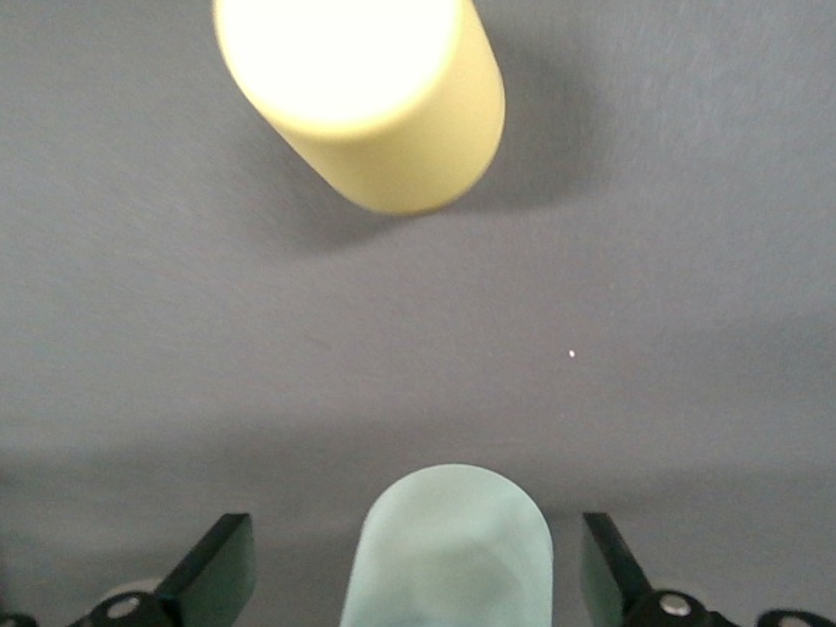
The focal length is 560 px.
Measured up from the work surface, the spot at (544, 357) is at 0.0 cm.
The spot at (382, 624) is 8.1 cm above the work surface.
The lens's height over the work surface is 21.5 cm.
